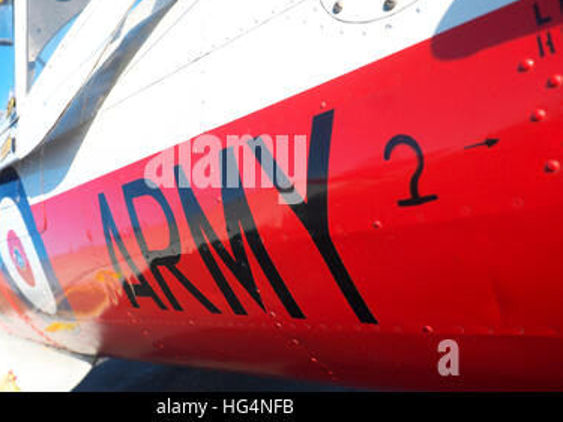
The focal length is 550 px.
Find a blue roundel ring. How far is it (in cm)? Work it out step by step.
Pixel: (36, 242)
Opposite edges: (0, 174), (50, 314)
Size in the image = √((50 - 0)² + (314 - 174)²) = 149 px
Physical size ≈ 41.9 cm
Depth = focal length × physical size / size in the image = 550 × 41.9 / 149 = 154.7 cm
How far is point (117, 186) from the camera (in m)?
1.205
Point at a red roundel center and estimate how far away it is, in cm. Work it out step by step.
Pixel: (20, 259)
Opposite edges: (9, 232), (32, 286)
Size in the image = √((32 - 9)² + (286 - 232)²) = 59 px
Physical size ≈ 16.9 cm
Depth = focal length × physical size / size in the image = 550 × 16.9 / 59 = 157.5 cm
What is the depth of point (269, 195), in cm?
97.0
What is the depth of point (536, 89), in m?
0.746
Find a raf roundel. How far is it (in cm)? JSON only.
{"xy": [21, 247], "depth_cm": 154.5}
